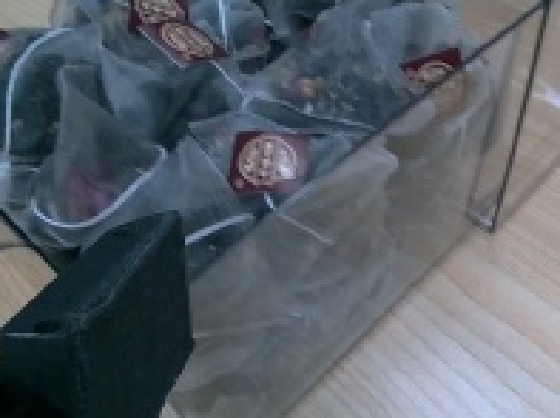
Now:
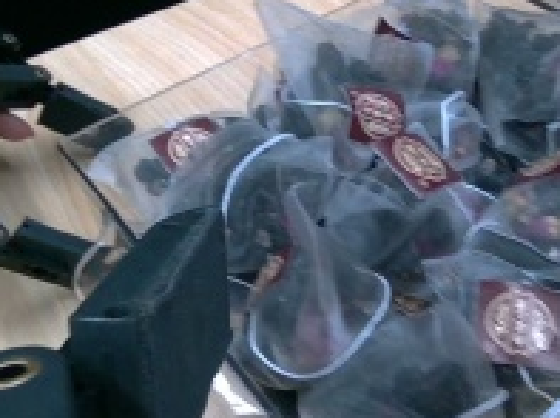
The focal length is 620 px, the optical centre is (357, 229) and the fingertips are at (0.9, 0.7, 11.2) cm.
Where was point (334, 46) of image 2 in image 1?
out of view
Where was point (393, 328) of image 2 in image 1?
[157, 178]
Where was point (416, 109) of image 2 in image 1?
[199, 7]
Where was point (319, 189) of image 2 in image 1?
[98, 73]
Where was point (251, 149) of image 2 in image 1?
[30, 43]
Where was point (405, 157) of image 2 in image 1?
[171, 37]
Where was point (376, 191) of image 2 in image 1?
[145, 68]
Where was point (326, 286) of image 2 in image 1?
[95, 149]
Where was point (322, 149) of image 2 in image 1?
[94, 35]
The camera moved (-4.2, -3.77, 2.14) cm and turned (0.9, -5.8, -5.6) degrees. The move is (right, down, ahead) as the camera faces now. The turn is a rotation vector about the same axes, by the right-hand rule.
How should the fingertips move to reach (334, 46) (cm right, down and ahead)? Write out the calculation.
In image 1: out of view, so can't triangulate
Depth: about 18.4 cm
Right of the camera = (x - centre x) * depth / focal length = (334 - 357) * 18.4 / 620 = -0.7 cm
Down from the camera = (y - centre y) * depth / focal length = (46 - 229) * 18.4 / 620 = -5.4 cm
From the fingertips = (right, down, depth) - fingertips = (-0.7, -5.4, 18.4) - (0.9, 0.7, 11.2) = (-1.6, -6.1, 7.2) cm
If I closed now, would that point be between the fingertips? no
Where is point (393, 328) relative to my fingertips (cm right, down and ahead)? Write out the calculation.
In image 1: (157, 178)
Lens distortion: small
With the camera's turn undone = (157, 178) rotated by (-0.9, 5.8, 5.6) degrees = (230, 173)
Parallax in x = 230 - 393 = -163 px
Pixels from centre = 230 - 357 = -127 px
Depth = (focal length * move right - pixels from centre * move ahead) / parallax = (620 * (-4.2) - (-127) * 2.14) / (-163) = (-2604 - (-271.78)) / (-163) = -2332.22 / (-163) = 14.3 cm
Right of the camera = (x - centre x) * depth / focal length = (393 - 357) * 14.3 / 620 = 0.8 cm
Down from the camera = (y - centre y) * depth / focal length = (328 - 229) * 14.3 / 620 = 2.3 cm
From the fingertips = (right, down, depth) - fingertips = (0.8, 2.3, 14.3) - (0.9, 0.7, 11.2) = (-0.1, 1.6, 3.1) cm
If I closed now, would that point be between the fingertips? no
